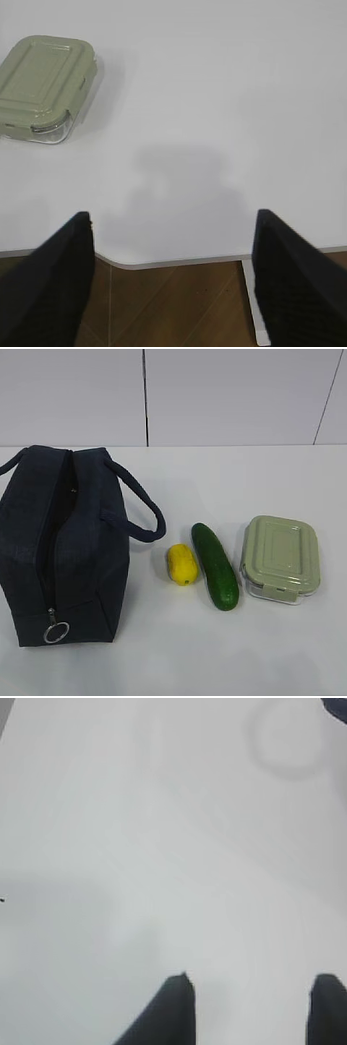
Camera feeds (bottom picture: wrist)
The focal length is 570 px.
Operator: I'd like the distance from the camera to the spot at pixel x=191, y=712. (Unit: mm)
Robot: The spot at pixel x=191, y=712 appears at a camera distance of 546 mm.
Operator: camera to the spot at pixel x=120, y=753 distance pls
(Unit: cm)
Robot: Along the camera's viewing axis, the spot at pixel x=120, y=753 is 52.4 cm out.
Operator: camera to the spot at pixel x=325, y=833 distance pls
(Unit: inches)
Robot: The distance from the camera to the spot at pixel x=325, y=833 is 17.1 in.
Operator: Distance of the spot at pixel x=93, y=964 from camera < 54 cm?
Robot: yes
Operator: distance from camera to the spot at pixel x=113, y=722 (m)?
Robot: The spot at pixel x=113, y=722 is at a depth of 0.553 m.
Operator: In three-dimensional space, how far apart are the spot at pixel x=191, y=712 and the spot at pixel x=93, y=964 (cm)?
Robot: Measured point to point, the spot at pixel x=191, y=712 and the spot at pixel x=93, y=964 are 27.3 cm apart.
